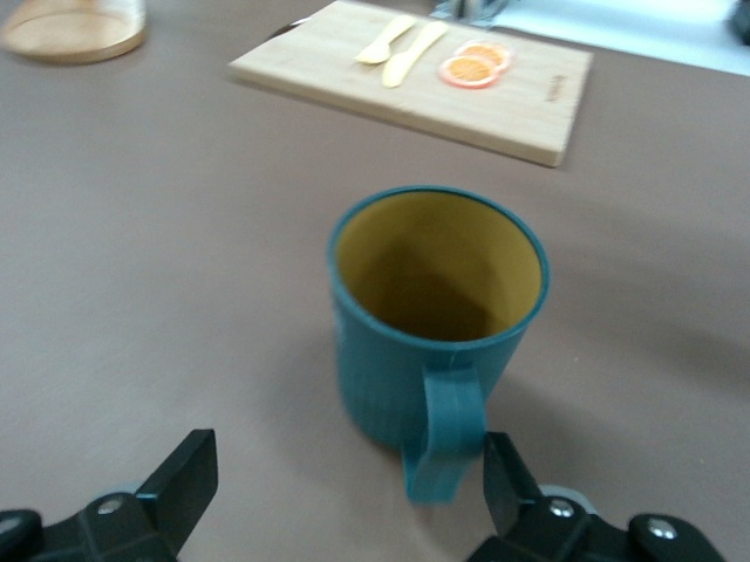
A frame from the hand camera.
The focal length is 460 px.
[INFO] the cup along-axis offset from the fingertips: 7.2 cm
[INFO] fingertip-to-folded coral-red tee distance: not visible
